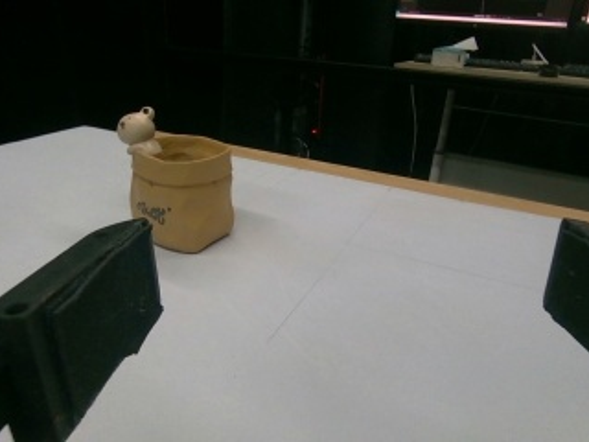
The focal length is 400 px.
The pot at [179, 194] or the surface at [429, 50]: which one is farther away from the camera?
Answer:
The surface at [429, 50].
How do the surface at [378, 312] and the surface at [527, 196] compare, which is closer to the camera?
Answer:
The surface at [378, 312].
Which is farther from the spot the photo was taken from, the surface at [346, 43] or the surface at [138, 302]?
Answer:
The surface at [346, 43].
